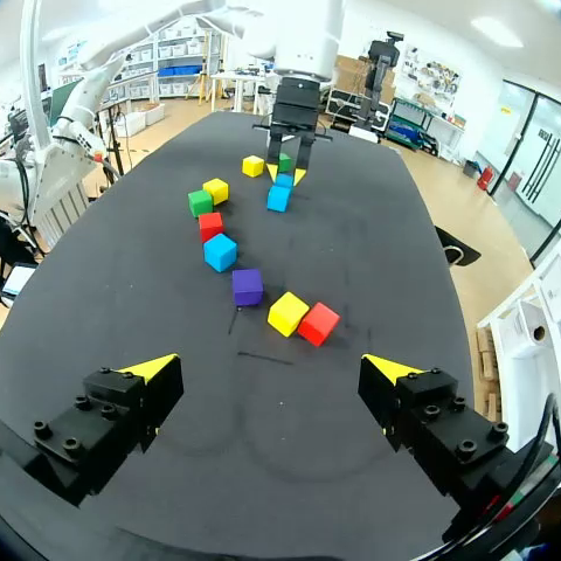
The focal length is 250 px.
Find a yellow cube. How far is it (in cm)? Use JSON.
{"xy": [286, 312], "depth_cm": 24.8}
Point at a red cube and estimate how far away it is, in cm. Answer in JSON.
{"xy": [314, 327], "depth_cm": 24.2}
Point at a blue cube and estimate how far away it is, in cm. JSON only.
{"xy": [219, 248], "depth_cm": 29.1}
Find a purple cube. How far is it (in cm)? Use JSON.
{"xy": [247, 279], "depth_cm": 26.7}
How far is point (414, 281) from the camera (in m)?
0.344
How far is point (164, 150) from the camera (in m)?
0.509
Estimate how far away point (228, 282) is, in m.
0.298
